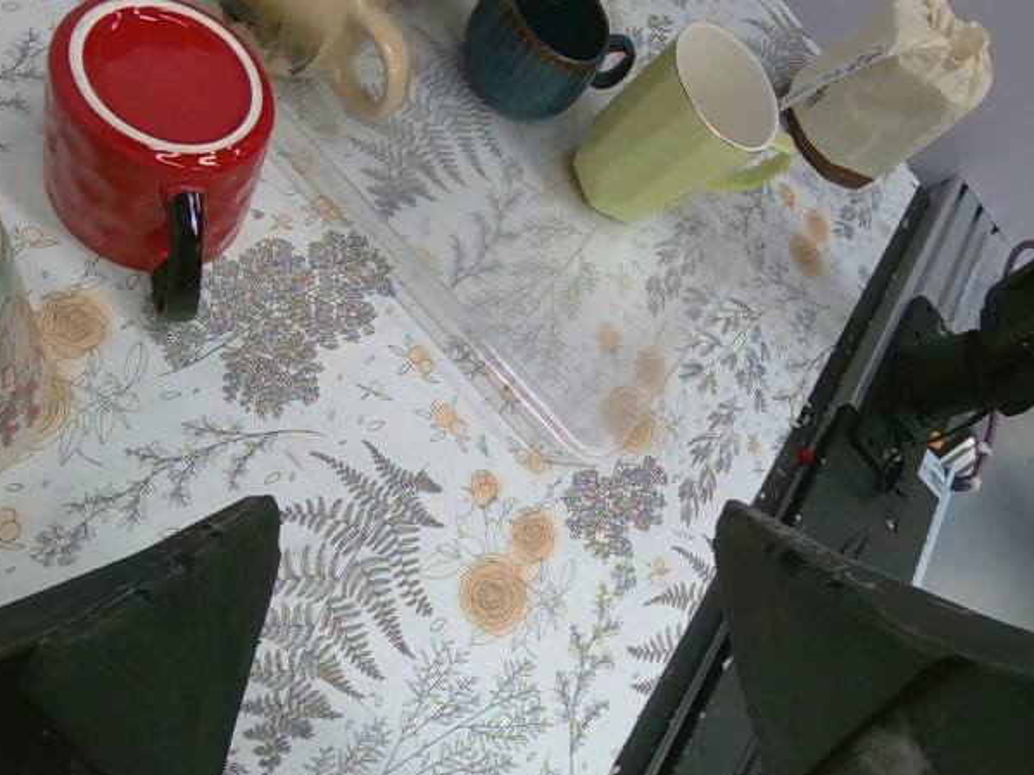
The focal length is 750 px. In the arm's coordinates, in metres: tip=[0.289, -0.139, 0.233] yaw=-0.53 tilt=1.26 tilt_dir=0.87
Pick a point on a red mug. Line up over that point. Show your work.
Red mug: pixel (161, 99)
Going straight down, the gripper lands at: (263, 608)
Error right in the picture ≈ -0.077 m
Error up in the picture ≈ 0.180 m
Picture right, in the arm's axes = (cos(yaw), sin(yaw)) = (cos(-0.53), sin(-0.53)) = (0.863, -0.506)
Picture up, in the arm's axes = (-sin(yaw), cos(yaw)) = (0.506, 0.863)
Move = error right * picture right + error up * picture up = -0.077 * (0.863, -0.506) + 0.180 * (0.506, 0.863) = (0.025, 0.194) m
New position = tip + move = (0.289, -0.139) + (0.025, 0.194) = (0.314, 0.055) m
Distance to move = sqrt(0.025^2 + 0.194^2) = 0.196 m
Lined up before moving (within 0.02 m)? 0.196 >= 0.02, so no
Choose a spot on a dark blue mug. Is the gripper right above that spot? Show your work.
Dark blue mug: pixel (546, 50)
Going straight down, the gripper lands at: (263, 608)
Error right in the picture ≈ 0.111 m
Error up in the picture ≈ 0.313 m
Picture right, in the arm's axes = (cos(yaw), sin(yaw)) = (cos(-0.53), sin(-0.53)) = (0.863, -0.506)
Picture up, in the arm's axes = (-sin(yaw), cos(yaw)) = (0.506, 0.863)
Move = error right * picture right + error up * picture up = 0.111 * (0.863, -0.506) + 0.313 * (0.506, 0.863) = (0.254, 0.214) m
New position = tip + move = (0.289, -0.139) + (0.254, 0.214) = (0.543, 0.075) m
Distance to move = sqrt(0.254^2 + 0.214^2) = 0.332 m
Lined up (within 0.02 m)? 0.332 >= 0.02, so no
